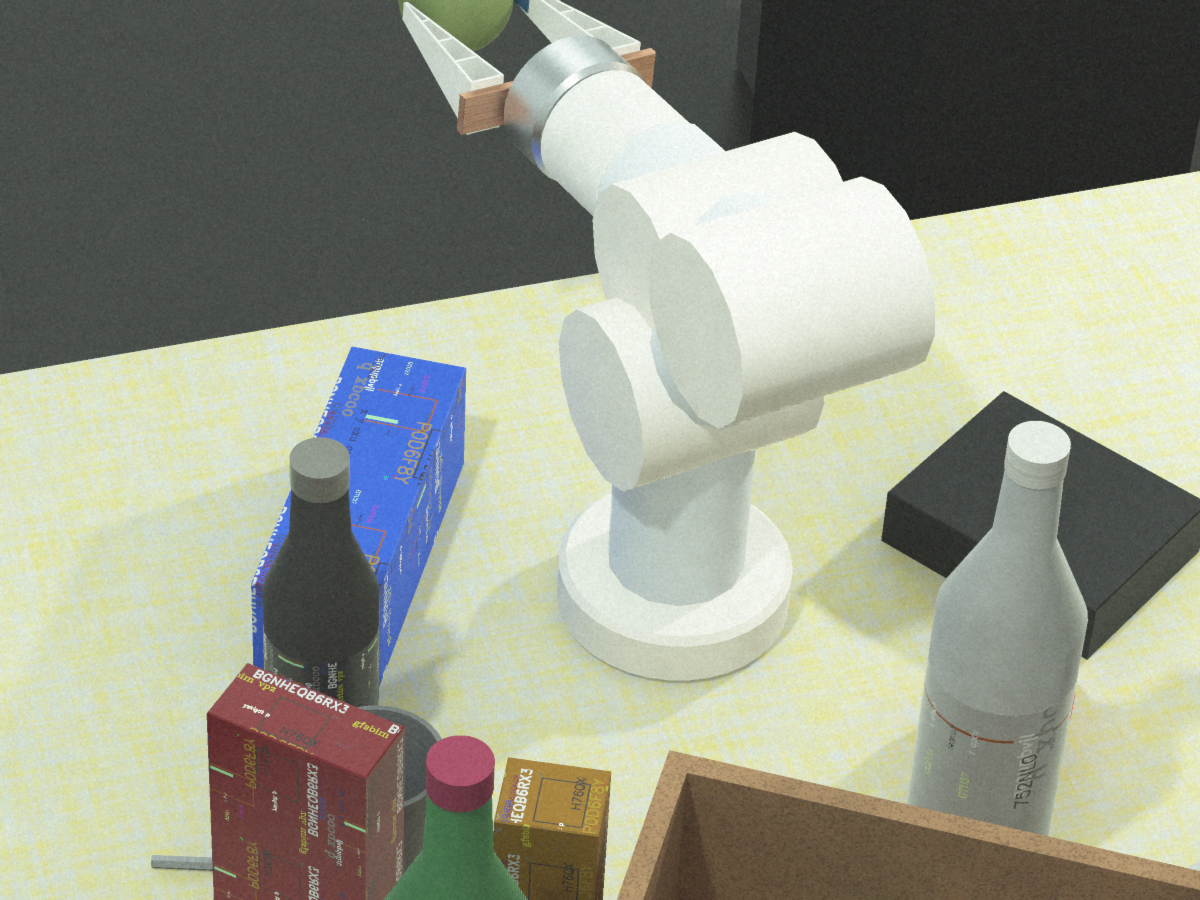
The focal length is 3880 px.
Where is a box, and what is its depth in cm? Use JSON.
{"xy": [1100, 516], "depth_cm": 220.2}
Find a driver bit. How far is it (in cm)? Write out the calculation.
Position in the image: (181, 862)
Opposite edges: (151, 861), (211, 864)
Apparent span = sqrt((211 - 151)^2 + (864 - 861)^2) = 60 px
Physical span ≈ 3.1 cm
Distance from the camera = focal length * physical span / apparent span = 3880 * 3.1 / 60 = 200.5 cm
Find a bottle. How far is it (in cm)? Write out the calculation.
Position in the image: (1005, 654)
Opposite edges: (935, 609), (1084, 635)
Apparent span = sqrt((1084 - 935)^2 + (635 - 609)^2) = 151 px
Physical span ≈ 7.4 cm
Distance from the camera = focal length * physical span / apparent span = 3880 * 7.4 / 151 = 190.1 cm
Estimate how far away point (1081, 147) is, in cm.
310.0
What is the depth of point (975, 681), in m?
1.925
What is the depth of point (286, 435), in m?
2.281
